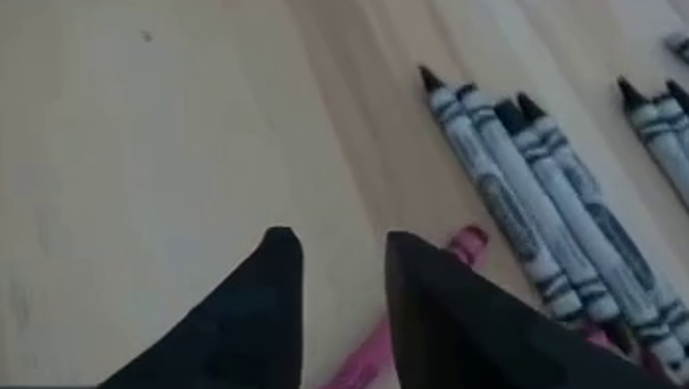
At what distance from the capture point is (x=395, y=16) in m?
0.22

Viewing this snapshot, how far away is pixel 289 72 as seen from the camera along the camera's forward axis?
0.687 ft

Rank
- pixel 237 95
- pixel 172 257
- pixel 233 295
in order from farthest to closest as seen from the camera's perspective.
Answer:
1. pixel 237 95
2. pixel 172 257
3. pixel 233 295

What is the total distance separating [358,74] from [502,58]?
0.170ft

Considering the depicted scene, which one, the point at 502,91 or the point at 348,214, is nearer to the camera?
the point at 348,214

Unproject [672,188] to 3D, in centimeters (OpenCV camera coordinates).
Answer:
(10.6, -0.2, 21.9)

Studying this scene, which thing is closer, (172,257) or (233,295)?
(233,295)

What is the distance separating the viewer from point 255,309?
0.08 m

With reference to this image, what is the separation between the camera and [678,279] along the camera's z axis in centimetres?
20.8

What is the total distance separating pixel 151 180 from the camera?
0.19m

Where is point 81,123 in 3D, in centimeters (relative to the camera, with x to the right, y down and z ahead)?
(-8.1, -2.2, 19.1)

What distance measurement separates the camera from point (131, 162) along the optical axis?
0.19 m

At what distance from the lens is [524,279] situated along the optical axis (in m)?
0.20

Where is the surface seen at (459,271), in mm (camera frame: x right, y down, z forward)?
(15, 10, 90)

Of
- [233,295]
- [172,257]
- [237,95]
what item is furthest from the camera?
[237,95]

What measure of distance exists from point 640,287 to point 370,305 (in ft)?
0.26

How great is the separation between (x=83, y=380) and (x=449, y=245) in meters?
0.11

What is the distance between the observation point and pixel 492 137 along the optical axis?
0.678 ft

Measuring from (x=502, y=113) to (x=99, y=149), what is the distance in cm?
12.7

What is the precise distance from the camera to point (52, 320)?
17.1 cm

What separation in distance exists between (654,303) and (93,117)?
17.4 cm
